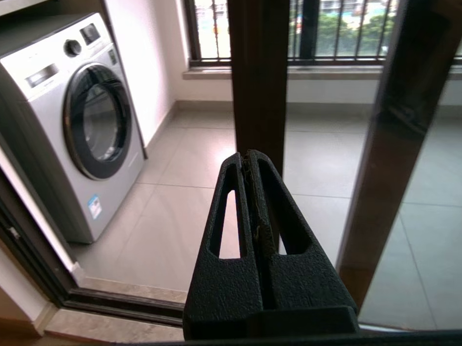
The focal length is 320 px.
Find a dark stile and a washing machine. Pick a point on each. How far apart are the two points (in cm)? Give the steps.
Dark stile: pixel (360, 37), depth ≈ 182.3 cm
Washing machine: pixel (39, 64), depth ≈ 98.9 cm
Gap across the image ≈ 146.4 cm
Depth gap = 182.3 - 98.9 = 83.4 cm
Distance = sqrt(gap across the image^2 + depth gap^2) = sqrt(146.4^2 + 83.4^2) = 168.5 cm
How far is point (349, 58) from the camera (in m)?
1.916
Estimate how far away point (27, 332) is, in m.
1.110
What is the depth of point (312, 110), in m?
2.000
